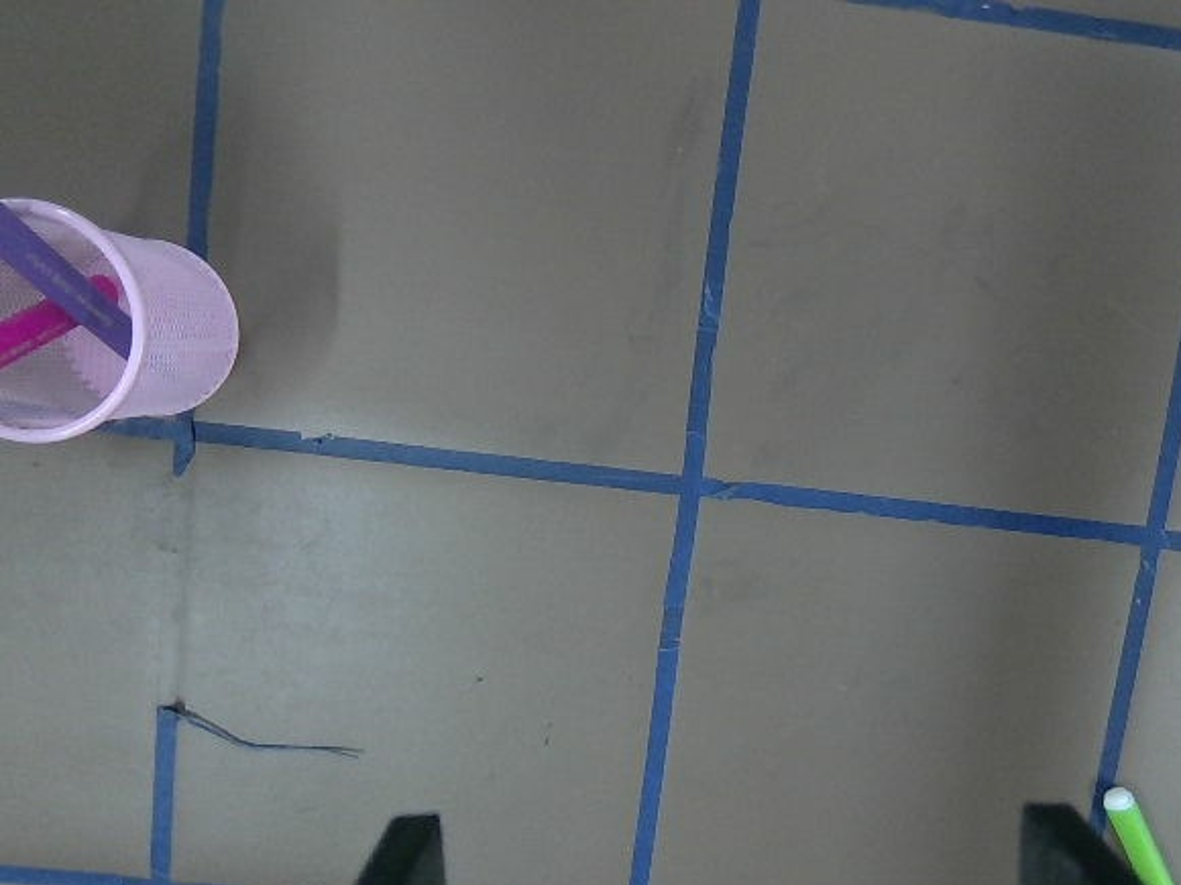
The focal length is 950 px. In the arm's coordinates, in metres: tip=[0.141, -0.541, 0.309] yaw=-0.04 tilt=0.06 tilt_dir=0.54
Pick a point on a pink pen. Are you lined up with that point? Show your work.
Pink pen: at (37, 324)
Going straight down, the gripper lands at: (656, 561)
Gap right in the picture ~ -0.245 m
Gap up in the picture ~ 0.115 m
Picture right, in the arm's axes = (cos(yaw), sin(yaw)) = (cos(-0.04), sin(-0.04)) = (0.999, -0.040)
Picture up, in the arm's axes = (-sin(yaw), cos(yaw)) = (0.040, 0.999)
Move = gap right * picture right + gap up * picture up = -0.245 * (0.999, -0.040) + 0.115 * (0.040, 0.999) = (-0.240, 0.125) m
Goal = tip + move = (0.141, -0.541) + (-0.240, 0.125) = (-0.099, -0.416) m
Distance to move = sqrt((-0.240)**2 + 0.125**2) = 0.271 m
Lined up (within 0.02 m)? 0.271 >= 0.02, so no
